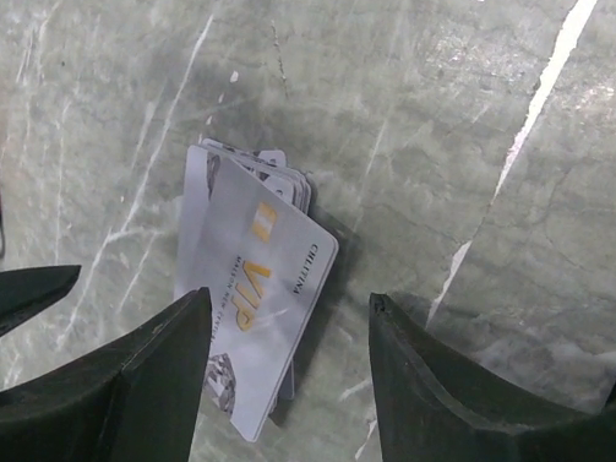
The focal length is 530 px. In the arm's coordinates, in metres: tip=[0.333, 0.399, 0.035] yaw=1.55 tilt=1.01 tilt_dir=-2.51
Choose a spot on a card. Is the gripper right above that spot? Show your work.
Card: at (265, 254)
Spot straight below the gripper: (317, 296)
Gap right in the image ≈ -0.021 m
Gap up in the image ≈ 0.010 m
Image right, in the arm's axes = (cos(yaw), sin(yaw)) = (cos(1.55), sin(1.55)) = (0.021, 1.000)
Image up, in the arm's axes = (-sin(yaw), cos(yaw)) = (-1.000, 0.021)
Move = gap right * image right + gap up * image up = -0.021 * (0.021, 1.000) + 0.010 * (-1.000, 0.021) = (-0.010, -0.021) m
Goal = tip + move = (0.333, 0.399) + (-0.010, -0.021) = (0.323, 0.378) m
Length of the move = sqrt((-0.010)^2 + (-0.021)^2) = 0.023 m
Lined up (within 0.02 m)? 0.023 >= 0.02, so no
